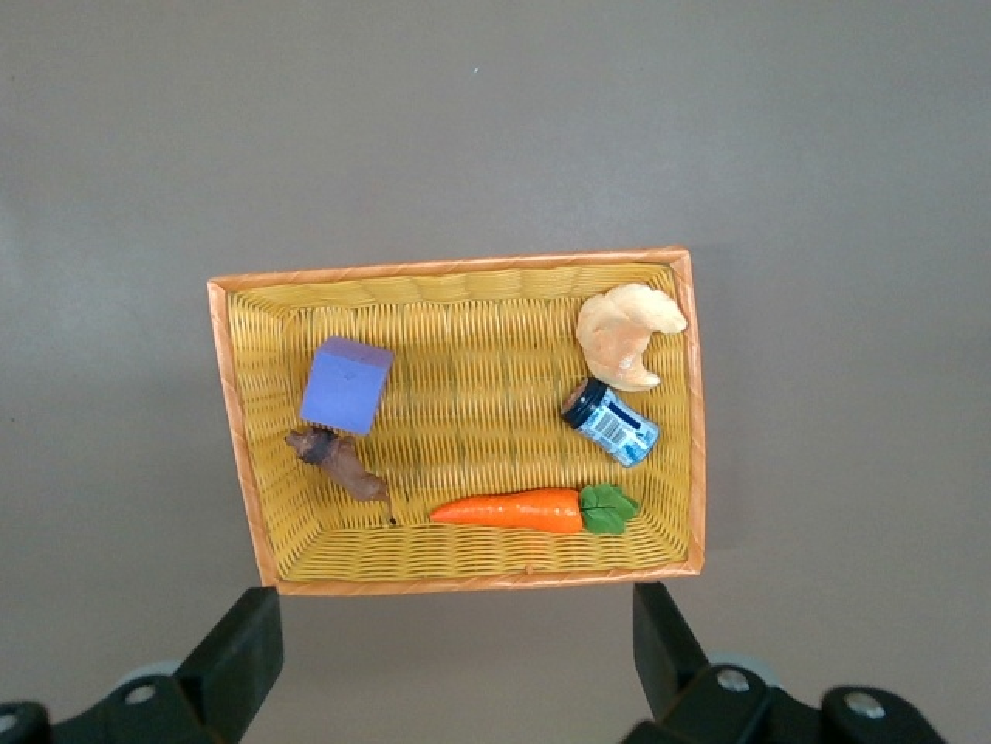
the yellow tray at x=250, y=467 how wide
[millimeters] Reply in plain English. The physical width of the yellow tray at x=250, y=467 comes out to 395 millimeters.
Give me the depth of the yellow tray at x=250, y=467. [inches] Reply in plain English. The yellow tray at x=250, y=467 appears at a camera distance of 20.0 inches.
